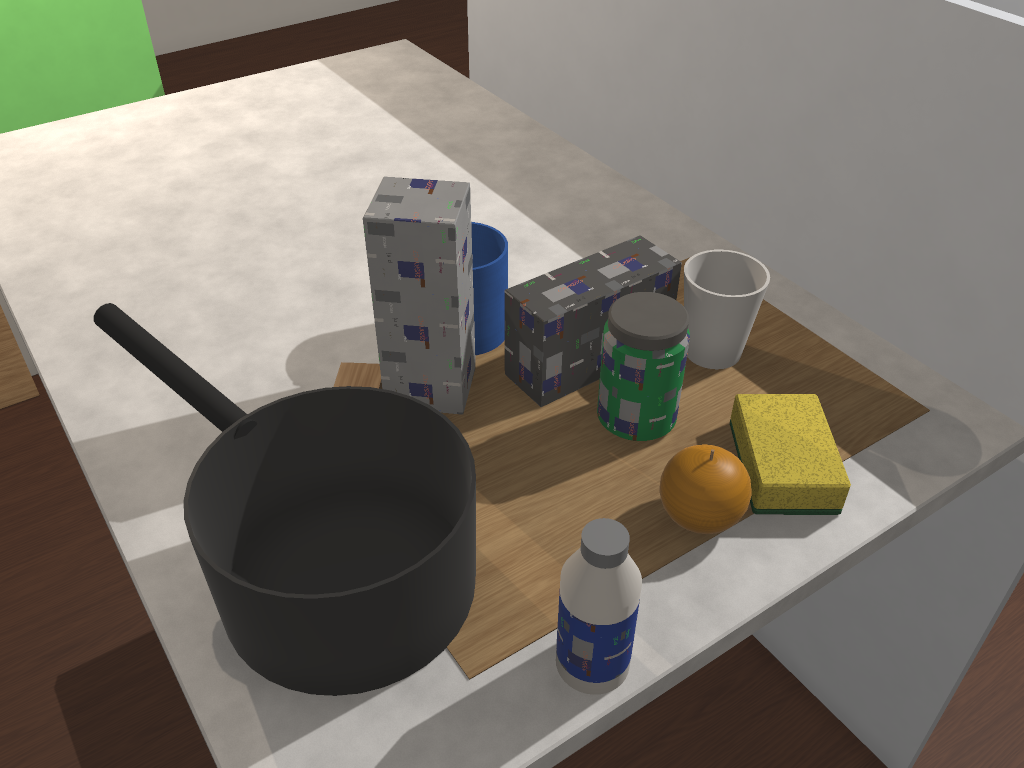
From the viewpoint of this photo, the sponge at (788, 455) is 77.8cm away.
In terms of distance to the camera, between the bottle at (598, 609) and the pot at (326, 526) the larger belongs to the pot.
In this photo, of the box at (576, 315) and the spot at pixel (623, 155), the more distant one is the spot at pixel (623, 155).
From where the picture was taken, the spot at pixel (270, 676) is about 65.2cm away.
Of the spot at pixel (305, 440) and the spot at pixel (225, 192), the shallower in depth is the spot at pixel (305, 440).
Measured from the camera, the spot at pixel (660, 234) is 111.4cm away.
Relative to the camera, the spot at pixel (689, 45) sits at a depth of 122.4cm.
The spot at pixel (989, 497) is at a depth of 108.7cm.
